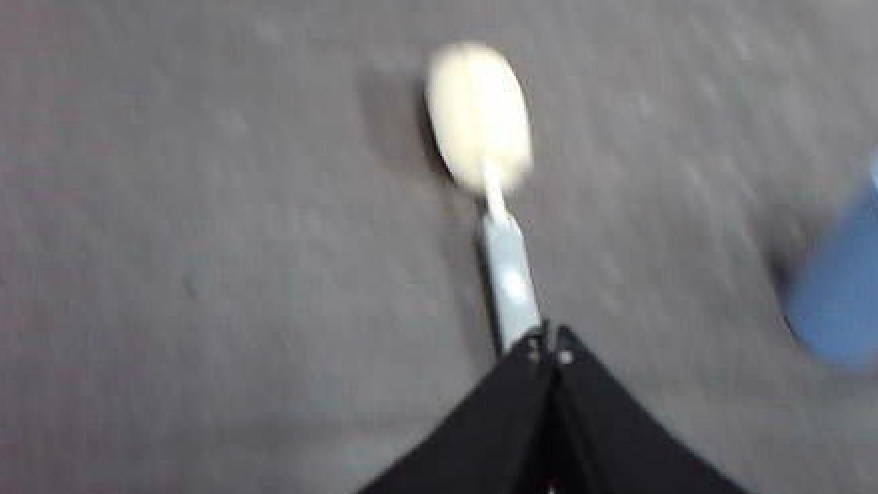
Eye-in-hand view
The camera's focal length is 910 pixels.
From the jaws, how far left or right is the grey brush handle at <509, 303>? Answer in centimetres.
1.9 to the left
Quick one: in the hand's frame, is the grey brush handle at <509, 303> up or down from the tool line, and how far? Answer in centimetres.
13.7 down
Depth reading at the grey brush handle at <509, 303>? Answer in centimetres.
43.0
